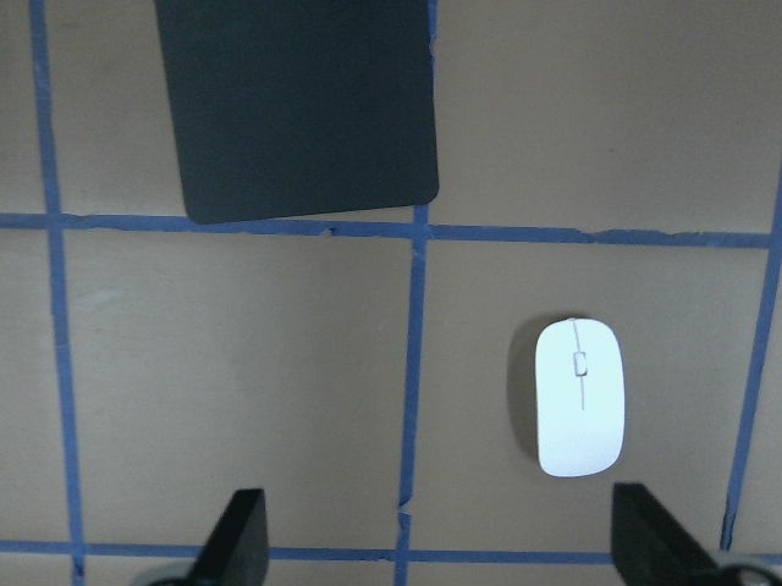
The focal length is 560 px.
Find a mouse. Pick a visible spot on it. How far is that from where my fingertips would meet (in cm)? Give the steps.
Where the fingertips would meet: at (436, 501), depth ≈ 16.0 cm
Mouse: at (579, 375), depth ≈ 36.8 cm
Ahead = object depth − fingertip depth = 36.8 − 16.0 = 20.8 cm
Right of the fingertips ≈ 10.7 cm
Down from the fingertips ≈ -0.4 cm
Distance = √(ahead² + right² + down²) = √(20.8² + 10.7² + (-0.4)²) = 23.4 cm
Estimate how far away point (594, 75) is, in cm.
35.3
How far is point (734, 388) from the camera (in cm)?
39.6
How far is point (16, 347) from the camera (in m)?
0.383
